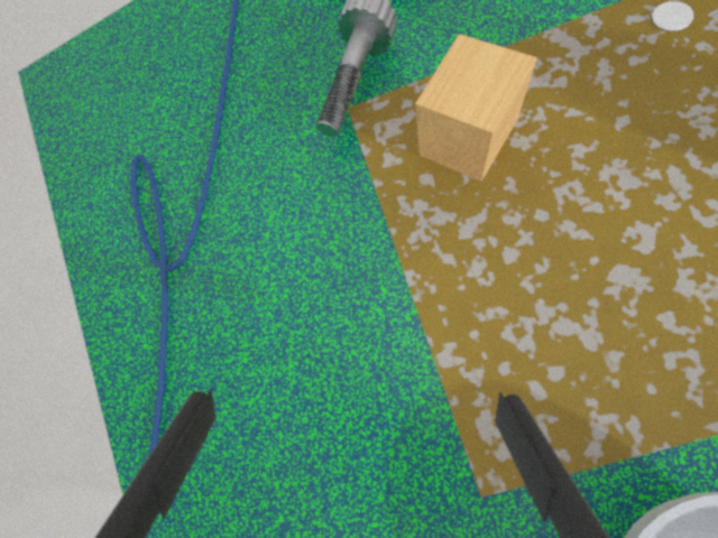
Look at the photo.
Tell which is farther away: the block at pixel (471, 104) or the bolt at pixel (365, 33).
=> bolt
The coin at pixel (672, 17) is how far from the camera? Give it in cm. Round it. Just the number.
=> 23
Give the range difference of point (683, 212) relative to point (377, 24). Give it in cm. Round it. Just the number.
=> -4
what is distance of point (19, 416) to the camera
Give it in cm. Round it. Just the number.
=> 124
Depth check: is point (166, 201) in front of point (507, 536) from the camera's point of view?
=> no
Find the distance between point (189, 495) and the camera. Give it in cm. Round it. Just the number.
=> 22
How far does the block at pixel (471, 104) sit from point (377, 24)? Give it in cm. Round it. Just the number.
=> 10
